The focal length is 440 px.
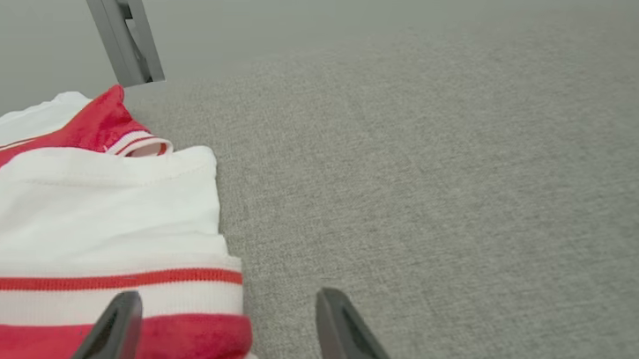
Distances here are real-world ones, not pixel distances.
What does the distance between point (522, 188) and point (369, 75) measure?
0.126 meters

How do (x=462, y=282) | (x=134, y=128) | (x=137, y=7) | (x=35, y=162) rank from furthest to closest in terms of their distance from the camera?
(x=137, y=7) → (x=134, y=128) → (x=35, y=162) → (x=462, y=282)

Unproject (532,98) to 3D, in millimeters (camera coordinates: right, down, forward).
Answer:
(101, -38, 243)

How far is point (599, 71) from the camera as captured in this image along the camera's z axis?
0.884 feet

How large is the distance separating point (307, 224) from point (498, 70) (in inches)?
6.50

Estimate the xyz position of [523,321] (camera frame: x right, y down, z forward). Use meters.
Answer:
(0.058, 0.041, 0.137)

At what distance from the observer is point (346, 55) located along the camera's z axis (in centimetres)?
32.0

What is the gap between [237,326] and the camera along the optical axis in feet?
0.358

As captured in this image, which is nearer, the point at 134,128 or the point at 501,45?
the point at 134,128

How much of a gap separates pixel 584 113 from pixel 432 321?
14.5 centimetres

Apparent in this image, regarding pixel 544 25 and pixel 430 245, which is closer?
pixel 430 245

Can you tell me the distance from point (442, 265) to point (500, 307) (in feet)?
0.070

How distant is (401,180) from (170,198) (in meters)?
0.095

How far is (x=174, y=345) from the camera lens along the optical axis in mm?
102

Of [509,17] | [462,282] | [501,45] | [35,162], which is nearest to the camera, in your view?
[462,282]

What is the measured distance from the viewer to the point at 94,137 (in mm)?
214

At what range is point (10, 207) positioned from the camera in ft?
0.508

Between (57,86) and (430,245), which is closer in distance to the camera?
(430,245)

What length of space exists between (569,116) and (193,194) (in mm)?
174

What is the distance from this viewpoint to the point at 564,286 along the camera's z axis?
14.7 cm

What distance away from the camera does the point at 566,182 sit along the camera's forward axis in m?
0.188

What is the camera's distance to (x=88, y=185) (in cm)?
17.3

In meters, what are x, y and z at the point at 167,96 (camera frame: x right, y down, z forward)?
(-0.102, -0.057, 0.291)
